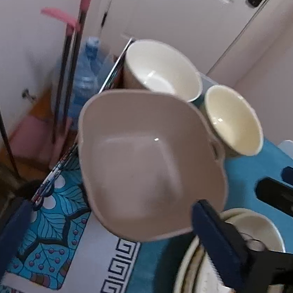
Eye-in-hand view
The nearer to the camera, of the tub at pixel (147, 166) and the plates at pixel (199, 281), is the plates.
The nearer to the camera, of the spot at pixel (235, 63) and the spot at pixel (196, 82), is the spot at pixel (196, 82).
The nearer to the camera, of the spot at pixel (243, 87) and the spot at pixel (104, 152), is the spot at pixel (104, 152).
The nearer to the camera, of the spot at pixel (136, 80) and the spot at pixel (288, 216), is the spot at pixel (136, 80).
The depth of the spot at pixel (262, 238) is 0.27 metres.
